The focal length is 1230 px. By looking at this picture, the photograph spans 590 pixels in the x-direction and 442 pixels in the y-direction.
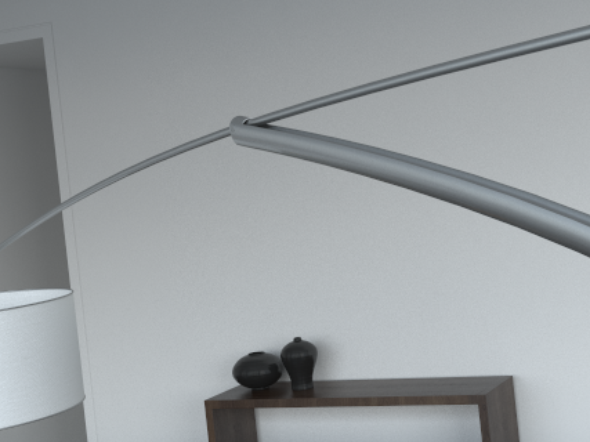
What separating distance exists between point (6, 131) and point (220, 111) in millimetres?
2105

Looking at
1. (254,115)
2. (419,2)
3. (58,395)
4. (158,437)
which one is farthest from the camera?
(158,437)

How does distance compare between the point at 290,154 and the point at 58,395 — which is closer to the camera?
the point at 290,154

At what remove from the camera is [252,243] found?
5.99m

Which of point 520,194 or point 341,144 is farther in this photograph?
point 341,144

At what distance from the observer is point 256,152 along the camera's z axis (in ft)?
19.5

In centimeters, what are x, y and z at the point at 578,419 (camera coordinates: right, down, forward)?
(124, 87, 532)

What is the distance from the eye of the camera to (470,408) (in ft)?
18.2

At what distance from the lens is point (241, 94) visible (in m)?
5.94

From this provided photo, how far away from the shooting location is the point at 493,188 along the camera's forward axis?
36.5 inches

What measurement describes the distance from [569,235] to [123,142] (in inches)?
219

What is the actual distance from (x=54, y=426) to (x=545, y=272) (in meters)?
3.72

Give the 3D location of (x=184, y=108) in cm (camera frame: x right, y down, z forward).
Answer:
(-54, -56, 609)

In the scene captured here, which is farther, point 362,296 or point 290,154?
point 362,296

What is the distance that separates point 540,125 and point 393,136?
0.70 metres

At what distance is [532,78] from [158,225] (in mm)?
2071

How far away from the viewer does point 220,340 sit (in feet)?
20.1

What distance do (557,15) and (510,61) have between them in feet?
0.94

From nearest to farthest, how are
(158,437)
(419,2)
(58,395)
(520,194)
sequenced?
(520,194) → (58,395) → (419,2) → (158,437)

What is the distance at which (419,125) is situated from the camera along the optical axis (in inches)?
218

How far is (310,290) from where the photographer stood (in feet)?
19.2

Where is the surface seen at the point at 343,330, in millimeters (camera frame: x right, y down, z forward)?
(230, 517, 5805)

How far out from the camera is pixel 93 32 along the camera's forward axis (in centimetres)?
630
